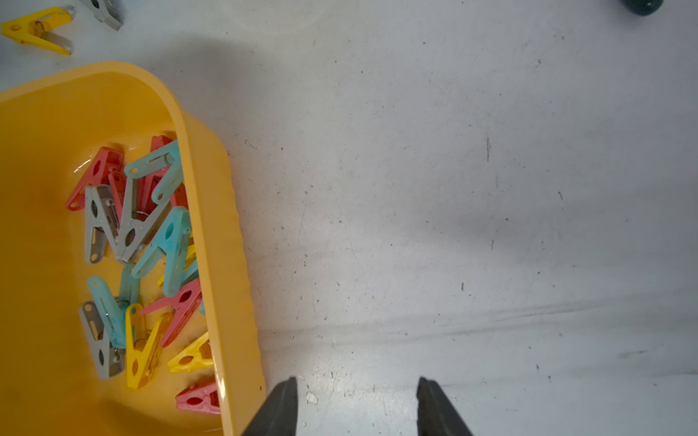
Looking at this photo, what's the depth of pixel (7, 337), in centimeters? About 19.7cm.
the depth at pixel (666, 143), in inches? About 6.9in.
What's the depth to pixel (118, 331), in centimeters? About 21.8cm.
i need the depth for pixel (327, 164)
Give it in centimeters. About 21.3cm.
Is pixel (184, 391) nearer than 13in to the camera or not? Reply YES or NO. YES.
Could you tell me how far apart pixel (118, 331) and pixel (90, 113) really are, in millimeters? About 142mm.
